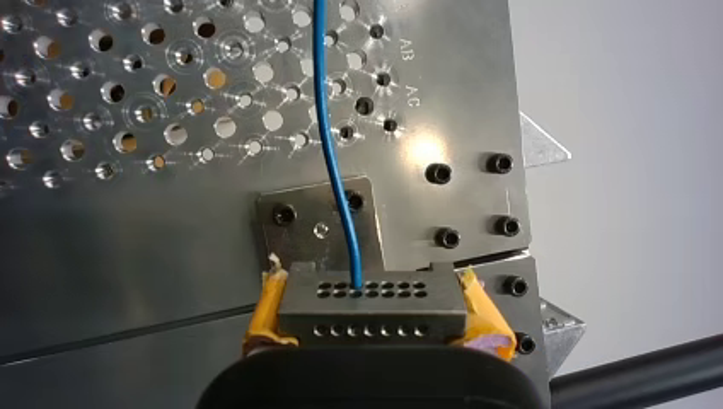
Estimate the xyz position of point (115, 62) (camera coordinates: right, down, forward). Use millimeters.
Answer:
(-99, -62, 205)

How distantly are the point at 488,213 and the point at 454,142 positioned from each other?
3.8 cm

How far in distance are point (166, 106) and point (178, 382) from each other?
0.391 feet

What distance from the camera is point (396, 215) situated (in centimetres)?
23.5

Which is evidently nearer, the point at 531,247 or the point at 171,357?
the point at 171,357

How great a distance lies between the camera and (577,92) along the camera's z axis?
0.269m

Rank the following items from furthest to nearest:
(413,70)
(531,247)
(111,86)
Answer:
(531,247), (413,70), (111,86)

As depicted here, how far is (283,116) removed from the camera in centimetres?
21.9

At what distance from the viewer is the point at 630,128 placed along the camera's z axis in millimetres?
280

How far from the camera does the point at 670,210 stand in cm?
29.5

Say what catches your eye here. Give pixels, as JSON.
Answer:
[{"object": "blue cable", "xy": [328, 128]}, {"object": "grey connector", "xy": [372, 302]}]

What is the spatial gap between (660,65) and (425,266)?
0.170 metres

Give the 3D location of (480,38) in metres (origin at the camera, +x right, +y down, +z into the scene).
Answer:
(0.052, -0.081, 0.231)

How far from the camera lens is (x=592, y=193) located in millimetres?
284

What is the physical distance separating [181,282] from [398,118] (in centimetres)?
11.9

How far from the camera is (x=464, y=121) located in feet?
0.771

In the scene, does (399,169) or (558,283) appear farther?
(558,283)

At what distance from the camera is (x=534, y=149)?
0.849ft
